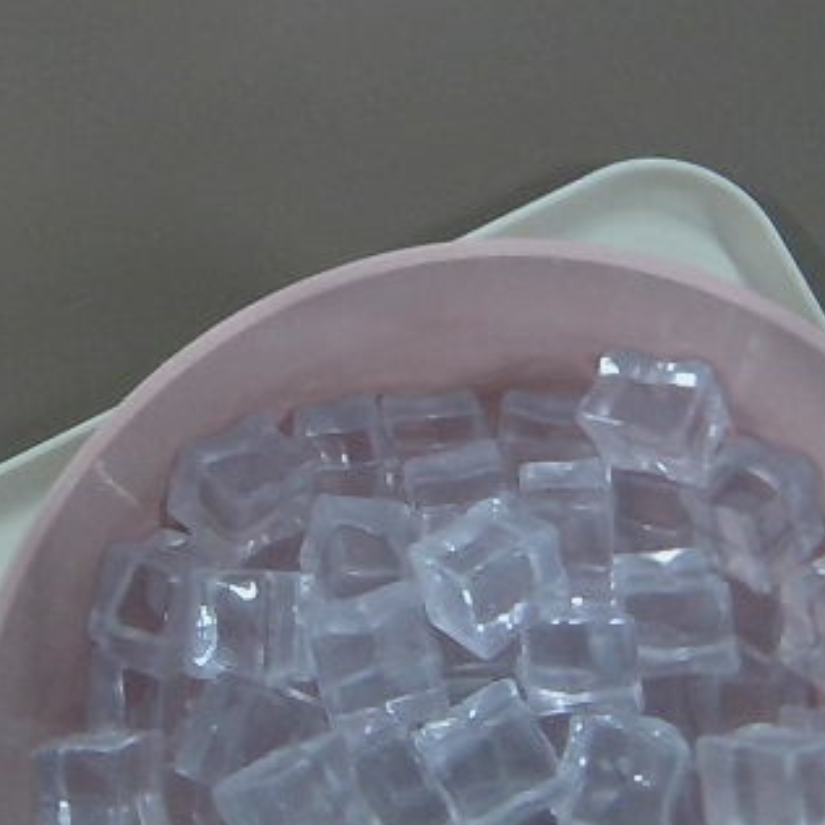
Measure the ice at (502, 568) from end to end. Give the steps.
Real size ≈ 3.1 cm
Edge pixels: (429, 614), (556, 536)
Apparent size = √((556 − 429)² + (614 − 536)²) = 149 px
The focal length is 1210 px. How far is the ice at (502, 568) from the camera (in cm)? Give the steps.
Distance = focal length × real size / apparent size = 1210 × 3.1 / 149 = 25.2 cm
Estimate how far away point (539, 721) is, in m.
0.243
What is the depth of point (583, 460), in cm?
26.6
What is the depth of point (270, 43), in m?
0.335
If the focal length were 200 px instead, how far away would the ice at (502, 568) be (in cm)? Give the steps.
Distance = focal length × real size / apparent size = 200 × 3.1 / 149 = 4.2 cm
